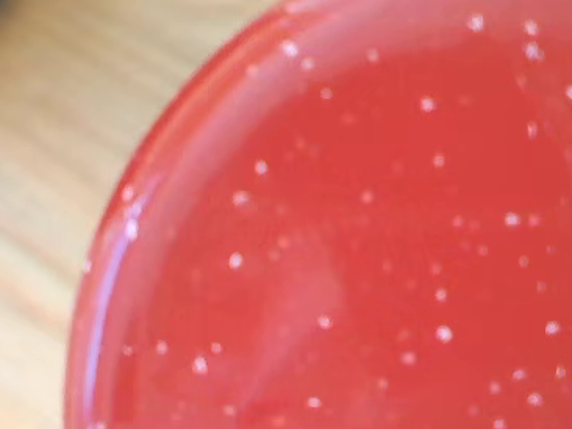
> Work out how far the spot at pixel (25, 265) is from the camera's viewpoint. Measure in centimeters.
17.0 centimeters
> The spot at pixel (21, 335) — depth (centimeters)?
16.7 centimeters
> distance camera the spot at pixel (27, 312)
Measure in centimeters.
16.8 centimeters
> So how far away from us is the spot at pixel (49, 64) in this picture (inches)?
7.0 inches
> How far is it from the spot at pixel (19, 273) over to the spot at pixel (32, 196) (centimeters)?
1.4 centimeters
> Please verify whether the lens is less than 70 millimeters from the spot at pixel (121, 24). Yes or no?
No
